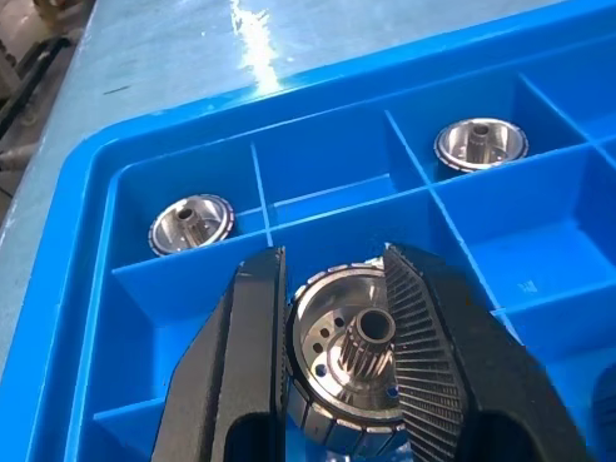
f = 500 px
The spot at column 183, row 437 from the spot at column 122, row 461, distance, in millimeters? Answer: Around 87 mm, point to point.
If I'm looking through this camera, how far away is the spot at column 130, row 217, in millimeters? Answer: I'd estimate 188 mm.
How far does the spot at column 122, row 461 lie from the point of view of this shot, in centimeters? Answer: Close to 13.1 cm.
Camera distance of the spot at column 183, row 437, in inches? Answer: 2.4 in from the camera.
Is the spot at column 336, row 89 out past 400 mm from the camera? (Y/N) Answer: N
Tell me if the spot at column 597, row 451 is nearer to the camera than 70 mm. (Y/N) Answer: N
